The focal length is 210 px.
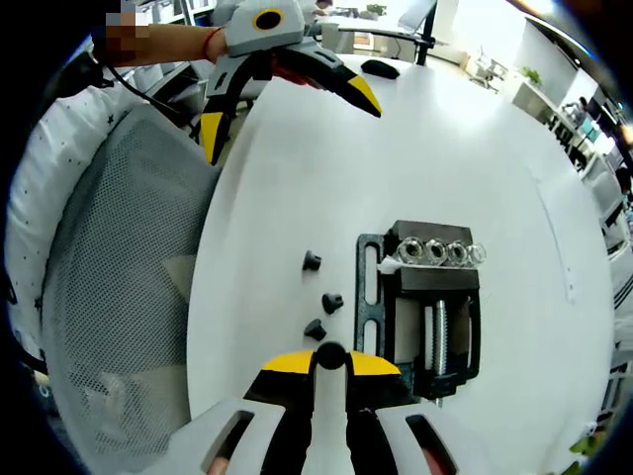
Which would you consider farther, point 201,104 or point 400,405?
point 201,104

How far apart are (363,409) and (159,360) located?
0.767 ft

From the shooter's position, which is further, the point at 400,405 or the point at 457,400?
the point at 457,400

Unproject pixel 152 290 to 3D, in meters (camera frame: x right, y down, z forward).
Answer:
(-0.192, 0.041, 0.171)

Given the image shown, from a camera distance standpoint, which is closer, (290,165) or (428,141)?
(290,165)

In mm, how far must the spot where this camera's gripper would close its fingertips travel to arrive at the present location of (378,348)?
67

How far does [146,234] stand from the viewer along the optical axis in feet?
0.55

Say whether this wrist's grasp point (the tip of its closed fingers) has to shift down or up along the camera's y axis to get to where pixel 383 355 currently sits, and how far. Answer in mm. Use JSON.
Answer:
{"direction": "down", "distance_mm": 29}

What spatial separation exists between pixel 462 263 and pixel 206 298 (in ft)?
0.80

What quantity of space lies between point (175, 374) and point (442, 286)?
29.5 centimetres

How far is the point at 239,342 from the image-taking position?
0.17 metres

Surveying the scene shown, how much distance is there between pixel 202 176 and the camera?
23.0 centimetres

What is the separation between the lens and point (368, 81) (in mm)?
339

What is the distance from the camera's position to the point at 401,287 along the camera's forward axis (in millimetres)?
151

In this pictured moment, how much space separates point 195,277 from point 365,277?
0.589ft

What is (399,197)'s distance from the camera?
8.96 inches

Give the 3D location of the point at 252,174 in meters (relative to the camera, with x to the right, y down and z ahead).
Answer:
(-0.093, -0.100, 0.242)

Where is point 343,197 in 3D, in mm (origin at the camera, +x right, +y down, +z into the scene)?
(19, -62, 227)

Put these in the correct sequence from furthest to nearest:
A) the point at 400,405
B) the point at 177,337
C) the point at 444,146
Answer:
the point at 444,146, the point at 177,337, the point at 400,405

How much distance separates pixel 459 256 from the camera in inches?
5.99

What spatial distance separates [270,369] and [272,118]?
0.35m

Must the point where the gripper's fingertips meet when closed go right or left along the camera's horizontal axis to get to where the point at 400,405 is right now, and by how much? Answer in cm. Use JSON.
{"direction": "right", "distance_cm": 2.3}

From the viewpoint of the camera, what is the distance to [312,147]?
0.26m

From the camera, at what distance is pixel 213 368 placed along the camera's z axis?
0.541ft

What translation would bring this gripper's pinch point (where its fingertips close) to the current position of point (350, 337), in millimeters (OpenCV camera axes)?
(18, 14, 52)

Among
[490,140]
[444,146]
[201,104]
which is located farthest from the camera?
[201,104]

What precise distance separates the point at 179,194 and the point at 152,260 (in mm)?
86
